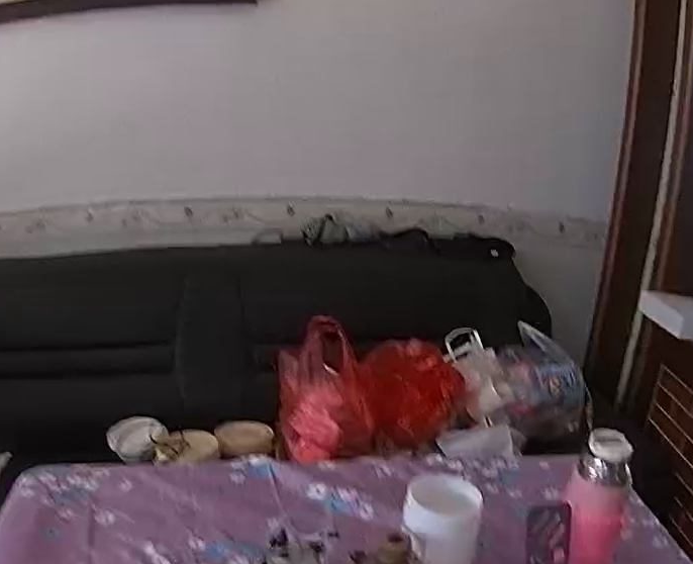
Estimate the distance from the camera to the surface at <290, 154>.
182 cm.

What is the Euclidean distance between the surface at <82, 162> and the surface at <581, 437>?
156 cm.

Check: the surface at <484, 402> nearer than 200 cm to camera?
Yes.

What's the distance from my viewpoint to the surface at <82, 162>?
170 cm.

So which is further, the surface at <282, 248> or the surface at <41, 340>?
The surface at <282, 248>.

